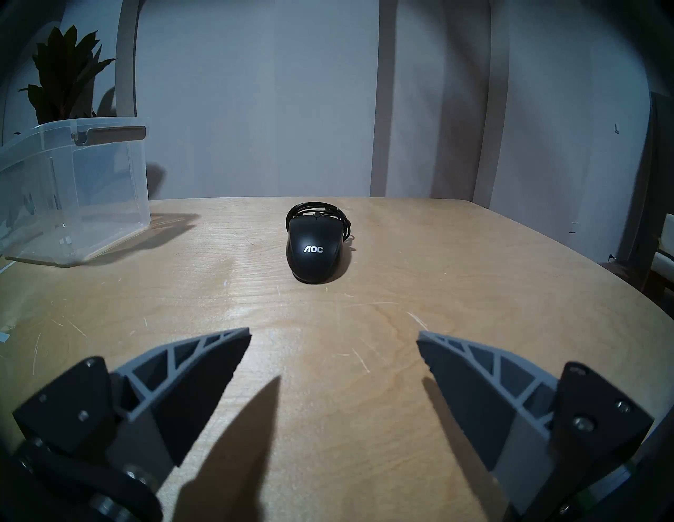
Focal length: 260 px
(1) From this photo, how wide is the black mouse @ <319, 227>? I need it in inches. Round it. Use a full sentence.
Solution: Width-wise, the black mouse @ <319, 227> comes in at 2in.
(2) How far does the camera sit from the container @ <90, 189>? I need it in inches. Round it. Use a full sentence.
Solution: The depth of the container @ <90, 189> is 10in.
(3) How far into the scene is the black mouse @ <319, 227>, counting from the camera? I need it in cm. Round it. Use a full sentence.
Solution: The camera is separated from the black mouse @ <319, 227> by 25cm.
